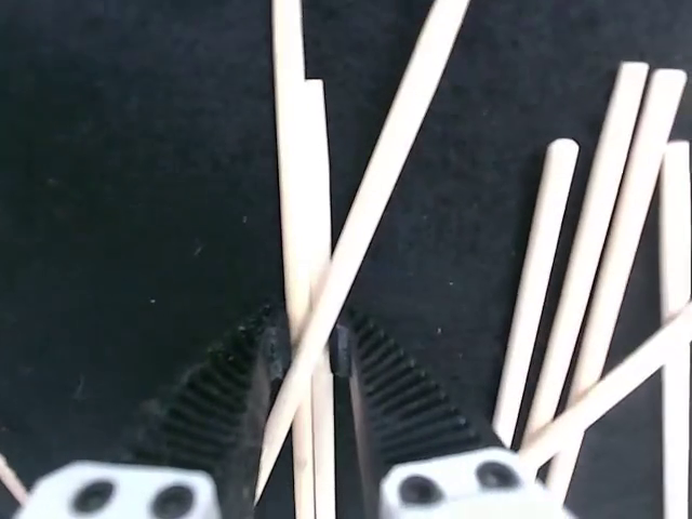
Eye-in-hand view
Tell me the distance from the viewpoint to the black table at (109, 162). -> 0.106 m
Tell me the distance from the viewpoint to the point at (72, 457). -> 0.139 m
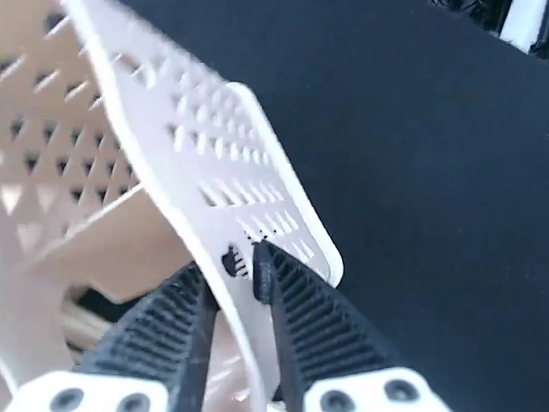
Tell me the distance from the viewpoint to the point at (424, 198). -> 0.289 m
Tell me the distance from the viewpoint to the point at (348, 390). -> 0.077 m
